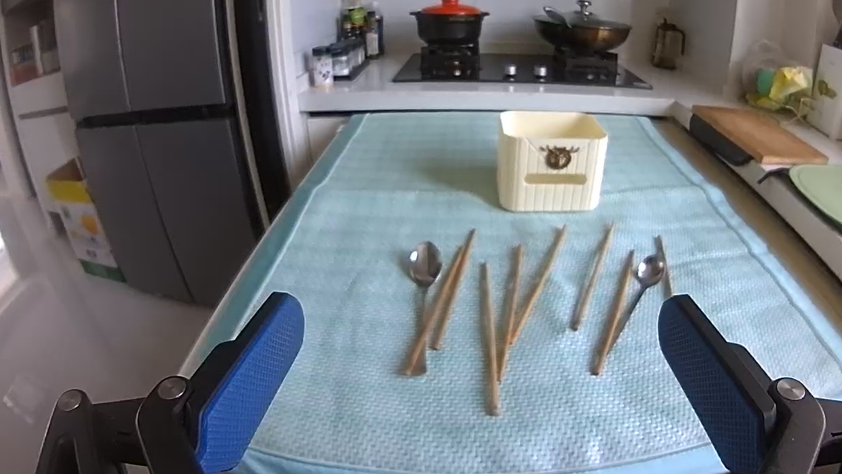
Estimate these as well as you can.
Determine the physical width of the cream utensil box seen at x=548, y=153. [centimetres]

16.3 cm

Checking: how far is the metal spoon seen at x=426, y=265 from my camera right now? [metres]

0.524 m

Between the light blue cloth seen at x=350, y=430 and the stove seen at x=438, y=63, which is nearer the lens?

The light blue cloth

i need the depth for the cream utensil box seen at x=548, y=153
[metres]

0.623 m

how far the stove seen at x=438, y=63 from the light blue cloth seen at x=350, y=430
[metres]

1.111 m

